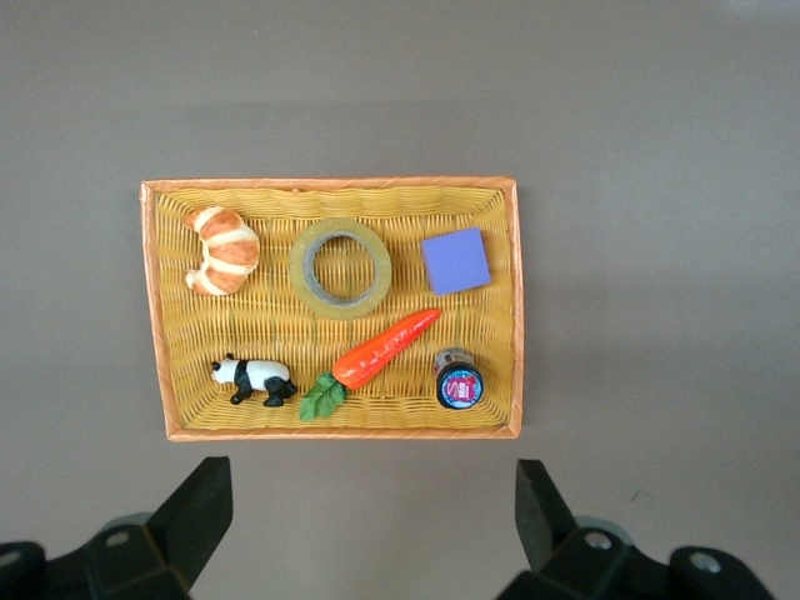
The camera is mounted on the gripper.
bigger irl out of the basket at 263,321 and the purple block at 456,265: the basket
If the robot picked up the purple block at 456,265, it would carry it to the basket at 263,321 by moving it to the left in the frame.
Which way the purple block at 456,265 moves to reach the croissant at 231,246, left or right in the image: left.
